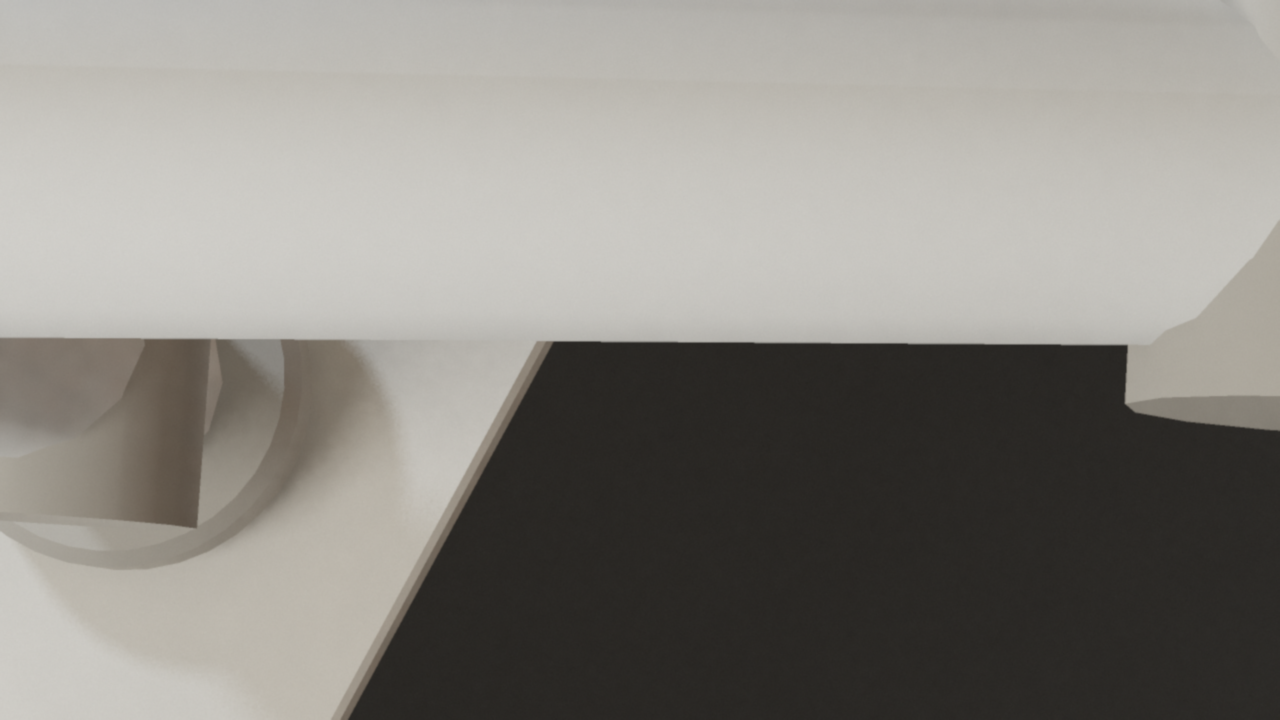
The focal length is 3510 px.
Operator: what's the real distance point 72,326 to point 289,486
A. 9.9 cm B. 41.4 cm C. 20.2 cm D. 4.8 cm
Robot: B
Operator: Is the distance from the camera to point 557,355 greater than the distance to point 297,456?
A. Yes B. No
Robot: A
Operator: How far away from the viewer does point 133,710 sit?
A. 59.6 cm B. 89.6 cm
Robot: B
